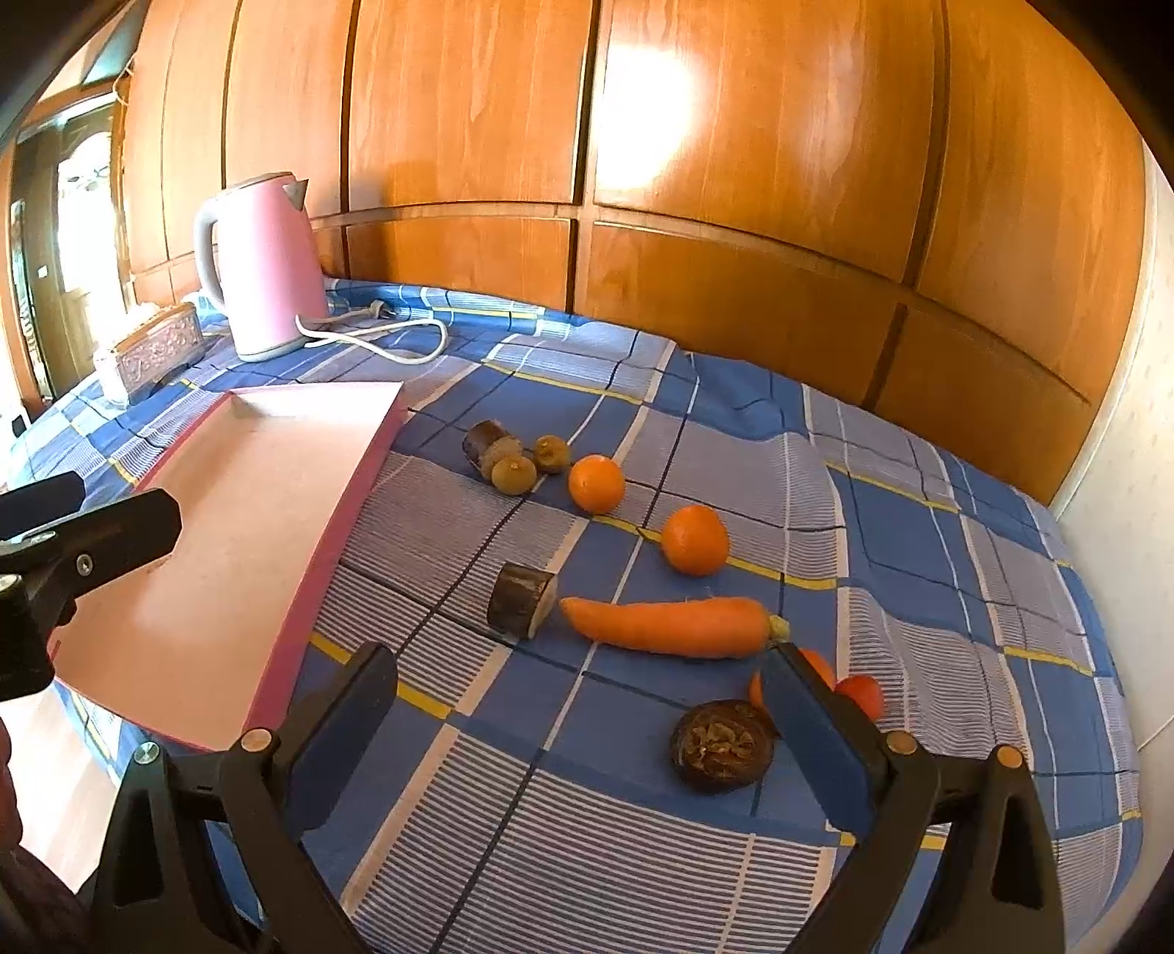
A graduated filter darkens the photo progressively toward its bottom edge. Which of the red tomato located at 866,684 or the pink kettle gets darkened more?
the red tomato
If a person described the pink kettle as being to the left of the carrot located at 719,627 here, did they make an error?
no
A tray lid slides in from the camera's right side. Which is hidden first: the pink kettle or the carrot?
the carrot
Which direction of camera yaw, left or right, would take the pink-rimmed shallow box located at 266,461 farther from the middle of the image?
right
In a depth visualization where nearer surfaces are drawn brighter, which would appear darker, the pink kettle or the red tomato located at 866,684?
the pink kettle
